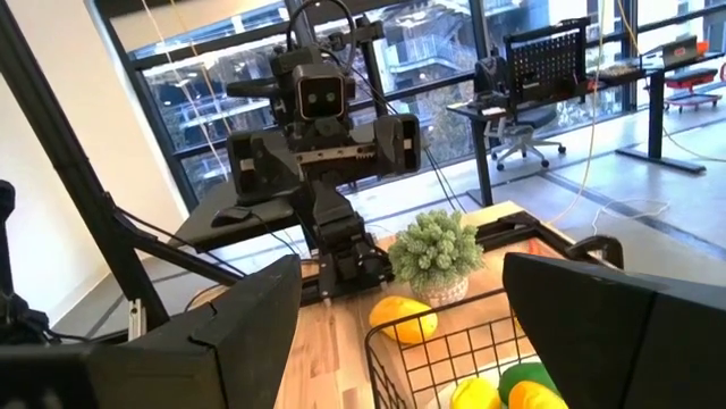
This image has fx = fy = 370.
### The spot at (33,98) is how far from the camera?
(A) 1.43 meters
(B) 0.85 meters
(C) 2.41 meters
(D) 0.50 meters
(D) 0.50 meters

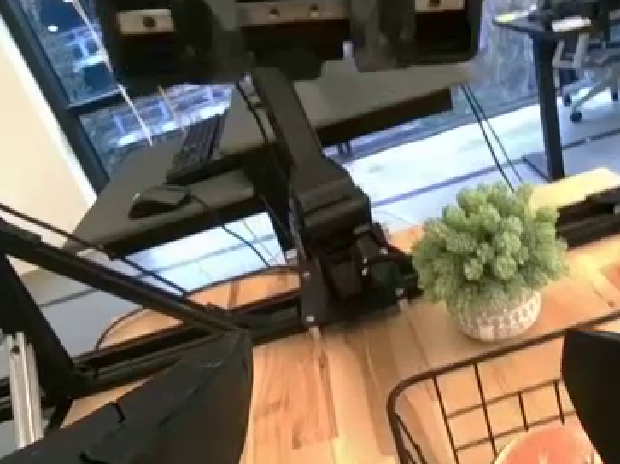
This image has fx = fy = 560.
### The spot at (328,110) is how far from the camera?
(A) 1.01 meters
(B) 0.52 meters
(A) 1.01 meters

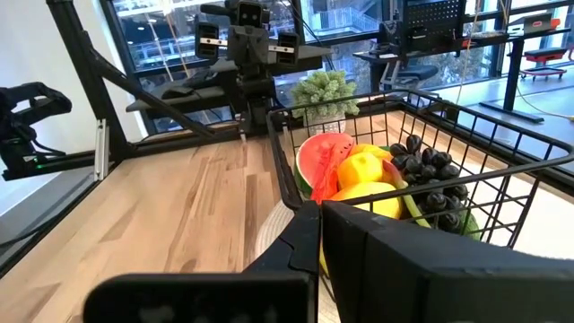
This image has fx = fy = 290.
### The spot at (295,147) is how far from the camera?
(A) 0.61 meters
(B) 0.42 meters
(A) 0.61 meters

